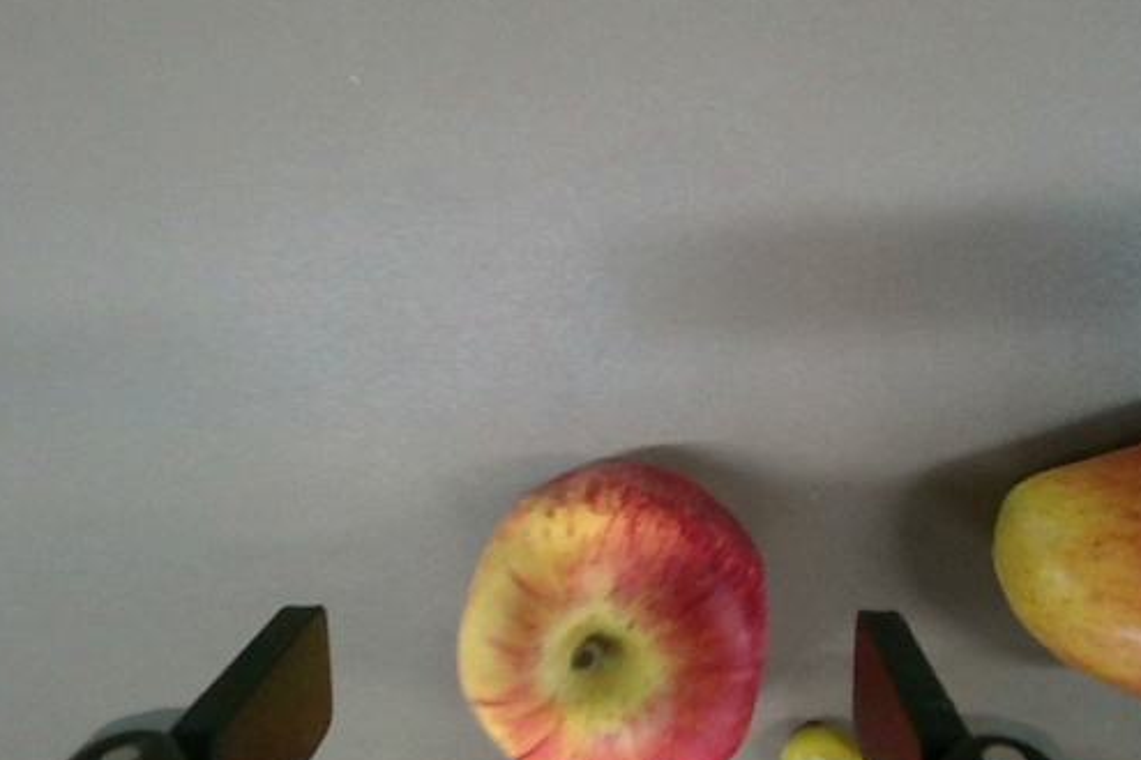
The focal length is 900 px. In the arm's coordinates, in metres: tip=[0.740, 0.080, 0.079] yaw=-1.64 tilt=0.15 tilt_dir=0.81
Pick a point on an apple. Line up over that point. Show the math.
Apple: at (614, 664)
Where the gripper would land: (611, 623)
Gap right in the image ≈ 0.000 m
Gap up in the image ≈ -0.010 m
Image right, in the arm's axes = (cos(yaw), sin(yaw)) = (cos(-1.64), sin(-1.64)) = (-0.069, -0.998)
Image up, in the arm's axes = (-sin(yaw), cos(yaw)) = (0.998, -0.069)
Move = gap right × image right + gap up × image up = 0.000 × (-0.069, -0.998) + (-0.010) × (0.998, -0.069) = (-0.010, 0.001) m
Target = tip + move = (0.740, 0.080) + (-0.010, 0.001) = (0.730, 0.081) m
Distance to move = √((-0.010)² + 0.001²) = 0.010 m
Lined up already (within 0.02 m)? 0.010 < 0.02, so yes
